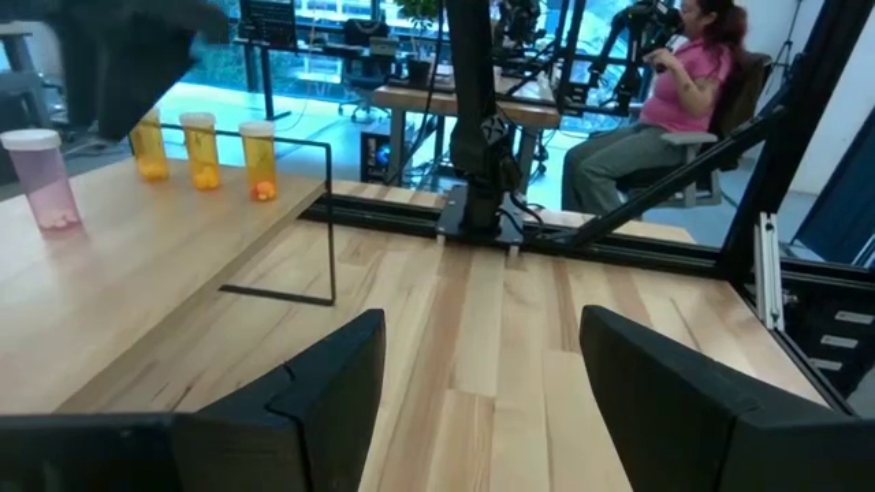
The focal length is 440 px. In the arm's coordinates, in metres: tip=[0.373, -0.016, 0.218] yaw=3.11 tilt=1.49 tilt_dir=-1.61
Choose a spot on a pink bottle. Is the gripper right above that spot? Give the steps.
Pink bottle: at (32, 145)
Spot straight below the gripper: below the picture
Gap right in the picture ≈ -0.256 m
Gap up in the picture ≈ 0.171 m
Picture right, in the arm's axes = (cos(yaw), sin(yaw)) = (cos(3.11), sin(3.11)) = (-1.000, 0.032)
Picture up, in the arm's axes = (-sin(yaw), cos(yaw)) = (-0.032, -1.000)
Move = gap right · picture right + gap up · picture up = -0.256 · (-1.000, 0.032) + 0.171 · (-0.032, -1.000) = (0.251, -0.179) m
Target = tip + move = (0.373, -0.016) + (0.251, -0.179) = (0.624, -0.195) m
Length of the move = √(0.251² + (-0.179)²) = 0.308 m
Lined up (within 0.02 m)? 0.308 ≥ 0.02, so no
